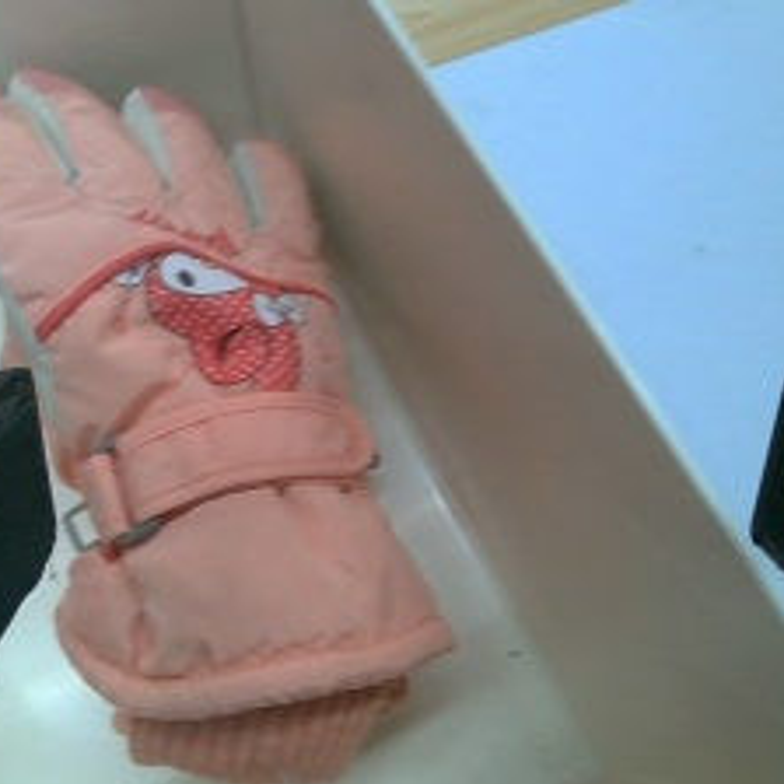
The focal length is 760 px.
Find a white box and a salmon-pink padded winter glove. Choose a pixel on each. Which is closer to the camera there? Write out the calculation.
White box: pixel (628, 712), depth ≈ 20.3 cm
Salmon-pink padded winter glove: pixel (246, 617), depth ≈ 16.4 cm
Compare the depths: 16.4 < 20.3
Closer: salmon-pink padded winter glove
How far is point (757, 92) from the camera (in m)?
0.337
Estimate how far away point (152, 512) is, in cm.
16.8
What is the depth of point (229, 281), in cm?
19.4
